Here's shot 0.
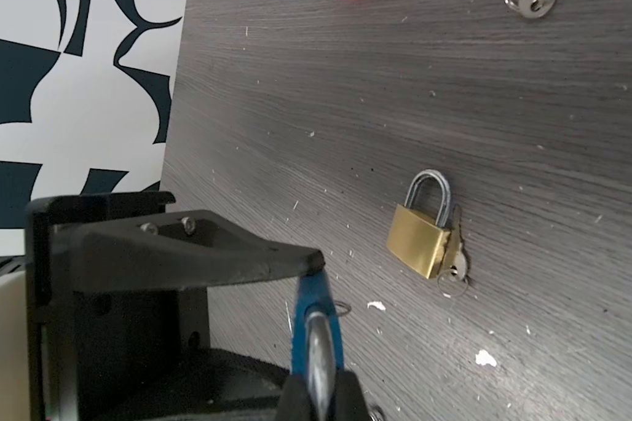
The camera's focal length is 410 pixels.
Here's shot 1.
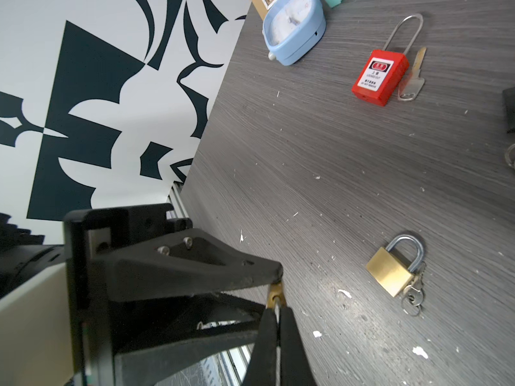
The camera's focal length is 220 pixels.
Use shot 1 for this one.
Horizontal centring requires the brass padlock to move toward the left.
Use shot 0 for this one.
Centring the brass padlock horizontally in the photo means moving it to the left.
